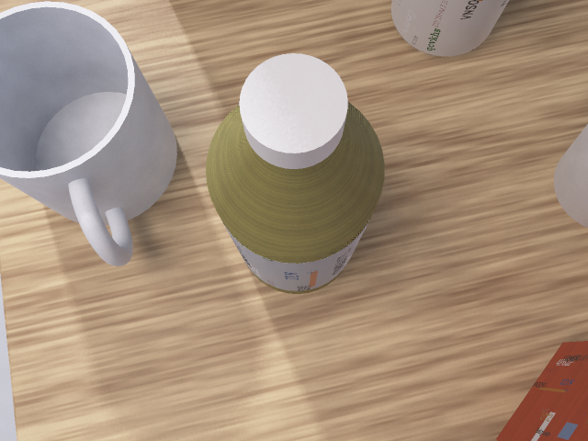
The mug at pixel (73, 114) is at a depth of 342 mm.
Relative to the camera, the point at (84, 205) sits at a depth of 250 mm.
Of the point at (23, 47) and the point at (255, 148), the more remote from the camera is the point at (23, 47).
The distance from the camera to the bottle at pixel (296, 195) is 177 mm.
